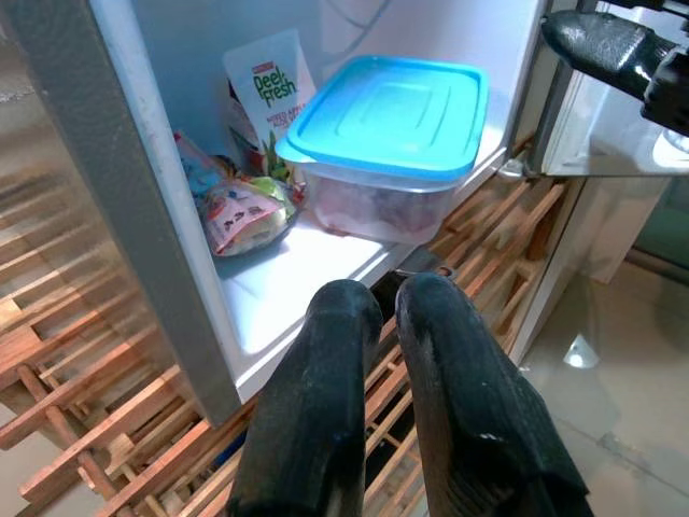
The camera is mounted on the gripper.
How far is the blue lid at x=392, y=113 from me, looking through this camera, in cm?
I'd say 33 cm.

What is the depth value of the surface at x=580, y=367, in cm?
97 cm.

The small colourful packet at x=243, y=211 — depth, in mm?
Close to 304 mm.

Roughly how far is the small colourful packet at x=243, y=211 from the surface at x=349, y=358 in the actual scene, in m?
Somewhere around 0.25 m.

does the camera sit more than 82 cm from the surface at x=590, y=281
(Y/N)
Y

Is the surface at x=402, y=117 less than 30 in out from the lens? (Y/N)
Y

